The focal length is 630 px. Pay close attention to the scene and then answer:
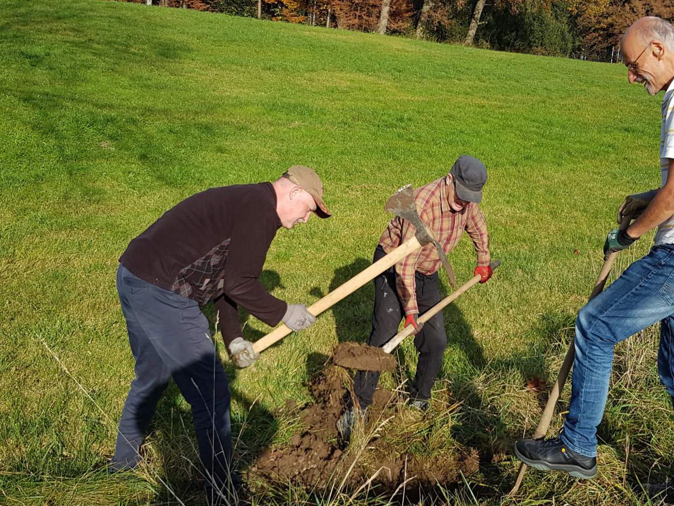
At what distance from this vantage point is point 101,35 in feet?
58.4

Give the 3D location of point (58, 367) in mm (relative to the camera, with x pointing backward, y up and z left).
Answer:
(-4863, -851, 2052)

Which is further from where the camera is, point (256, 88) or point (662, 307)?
point (256, 88)

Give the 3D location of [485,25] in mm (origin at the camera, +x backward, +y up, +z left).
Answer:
(-44902, 16348, -10692)

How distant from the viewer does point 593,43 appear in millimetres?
54871

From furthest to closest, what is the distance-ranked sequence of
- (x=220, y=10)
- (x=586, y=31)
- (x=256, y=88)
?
(x=586, y=31) → (x=220, y=10) → (x=256, y=88)

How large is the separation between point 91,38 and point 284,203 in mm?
16212

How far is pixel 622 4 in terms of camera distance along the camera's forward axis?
180 feet

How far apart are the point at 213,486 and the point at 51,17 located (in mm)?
18967

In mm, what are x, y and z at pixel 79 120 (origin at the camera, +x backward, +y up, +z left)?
(-11447, 2310, 4486)

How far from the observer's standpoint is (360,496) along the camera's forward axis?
3788 mm

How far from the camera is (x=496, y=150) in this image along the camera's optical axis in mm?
13372

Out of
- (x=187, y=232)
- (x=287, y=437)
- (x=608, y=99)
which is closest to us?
(x=187, y=232)

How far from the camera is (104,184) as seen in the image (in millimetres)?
9130

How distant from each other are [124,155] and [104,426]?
271 inches

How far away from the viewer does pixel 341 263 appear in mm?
7150

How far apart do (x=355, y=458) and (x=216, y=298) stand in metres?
1.28

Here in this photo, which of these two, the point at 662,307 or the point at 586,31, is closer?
the point at 662,307

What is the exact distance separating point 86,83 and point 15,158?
4.62 m

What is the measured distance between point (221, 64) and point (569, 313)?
45.9ft

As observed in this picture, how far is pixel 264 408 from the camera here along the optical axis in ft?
15.0

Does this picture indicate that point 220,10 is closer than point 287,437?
No

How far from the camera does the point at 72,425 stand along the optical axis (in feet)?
13.8
